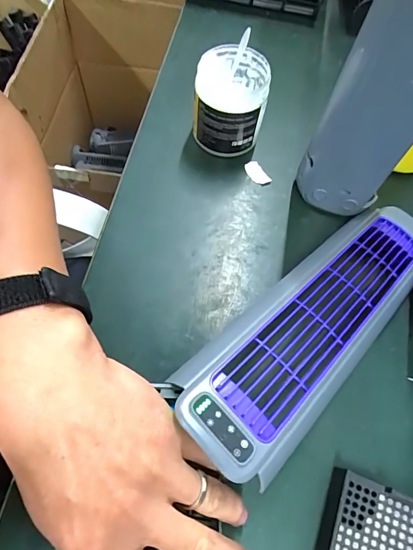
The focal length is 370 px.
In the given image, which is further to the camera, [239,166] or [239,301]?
[239,166]

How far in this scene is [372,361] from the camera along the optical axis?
330 millimetres

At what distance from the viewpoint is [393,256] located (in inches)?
13.20

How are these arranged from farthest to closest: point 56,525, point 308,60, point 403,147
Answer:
1. point 308,60
2. point 403,147
3. point 56,525

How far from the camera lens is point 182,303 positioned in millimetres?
339

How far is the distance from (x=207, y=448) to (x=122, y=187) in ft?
0.921

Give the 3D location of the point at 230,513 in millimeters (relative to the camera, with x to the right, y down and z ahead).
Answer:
(14, 142, 221)

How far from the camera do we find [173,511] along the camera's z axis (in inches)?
7.90

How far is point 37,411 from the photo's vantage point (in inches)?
6.92

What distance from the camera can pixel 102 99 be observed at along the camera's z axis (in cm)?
111.7

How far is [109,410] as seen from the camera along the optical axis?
19.2 cm

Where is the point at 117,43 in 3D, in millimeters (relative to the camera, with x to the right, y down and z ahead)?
(-240, -622, 998)

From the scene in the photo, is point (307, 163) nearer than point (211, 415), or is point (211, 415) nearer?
point (211, 415)

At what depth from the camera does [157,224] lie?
1.222 feet

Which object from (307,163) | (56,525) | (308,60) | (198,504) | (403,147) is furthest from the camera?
(308,60)

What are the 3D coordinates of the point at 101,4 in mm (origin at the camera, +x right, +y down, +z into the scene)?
(-253, -652, 894)

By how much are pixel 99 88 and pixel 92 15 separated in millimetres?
199

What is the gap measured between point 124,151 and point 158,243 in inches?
31.50

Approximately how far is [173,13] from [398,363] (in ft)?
2.918

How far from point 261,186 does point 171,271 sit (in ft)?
0.468

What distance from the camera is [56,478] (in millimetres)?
176

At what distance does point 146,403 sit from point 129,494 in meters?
0.044
